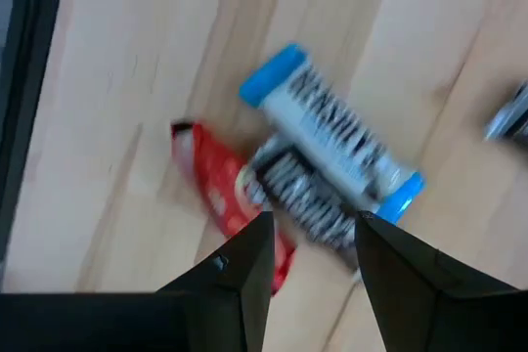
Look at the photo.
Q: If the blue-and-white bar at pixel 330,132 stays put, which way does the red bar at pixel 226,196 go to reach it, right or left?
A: Right.
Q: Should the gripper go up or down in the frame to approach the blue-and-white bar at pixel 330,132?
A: Up.
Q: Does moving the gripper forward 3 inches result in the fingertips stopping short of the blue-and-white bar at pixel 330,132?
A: No.
